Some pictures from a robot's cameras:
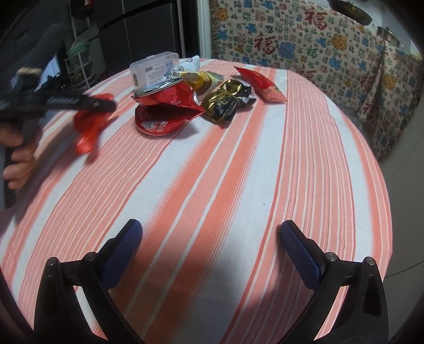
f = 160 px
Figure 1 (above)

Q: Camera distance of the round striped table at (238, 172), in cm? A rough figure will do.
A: About 14 cm from the camera.
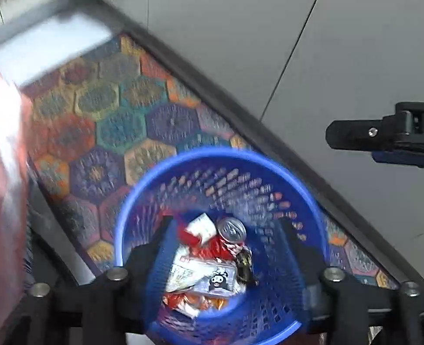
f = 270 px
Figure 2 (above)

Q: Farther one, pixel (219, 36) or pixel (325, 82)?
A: My answer is pixel (219, 36).
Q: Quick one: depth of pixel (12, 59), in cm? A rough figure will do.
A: Somewhere near 67 cm.
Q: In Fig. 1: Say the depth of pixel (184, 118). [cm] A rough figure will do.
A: Approximately 16 cm.
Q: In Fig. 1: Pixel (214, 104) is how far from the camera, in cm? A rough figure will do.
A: Estimated at 18 cm.
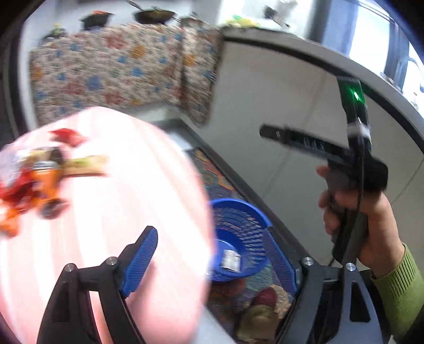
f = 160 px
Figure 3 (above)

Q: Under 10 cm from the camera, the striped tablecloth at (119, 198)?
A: nope
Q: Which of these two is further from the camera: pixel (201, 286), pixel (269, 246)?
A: Pixel (201, 286) is further.
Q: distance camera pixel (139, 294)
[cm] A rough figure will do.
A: Maybe 12 cm.
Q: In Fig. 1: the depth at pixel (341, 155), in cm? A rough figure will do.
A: 15 cm or so.
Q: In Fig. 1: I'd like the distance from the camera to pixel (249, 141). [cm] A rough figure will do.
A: Looks like 17 cm.
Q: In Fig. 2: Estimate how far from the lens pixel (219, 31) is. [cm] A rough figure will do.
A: Maybe 50 cm.
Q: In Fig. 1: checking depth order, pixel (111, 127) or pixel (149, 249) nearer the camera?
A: Pixel (149, 249), by the look of it.
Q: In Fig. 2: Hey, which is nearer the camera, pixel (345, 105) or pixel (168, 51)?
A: Pixel (345, 105) is nearer the lens.
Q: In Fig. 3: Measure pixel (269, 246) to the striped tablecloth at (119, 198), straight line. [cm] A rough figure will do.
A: About 18 cm apart.
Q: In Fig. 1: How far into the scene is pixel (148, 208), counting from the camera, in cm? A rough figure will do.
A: It's roughly 12 cm from the lens.
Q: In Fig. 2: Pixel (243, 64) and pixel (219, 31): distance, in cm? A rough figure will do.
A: Just about 9 cm.
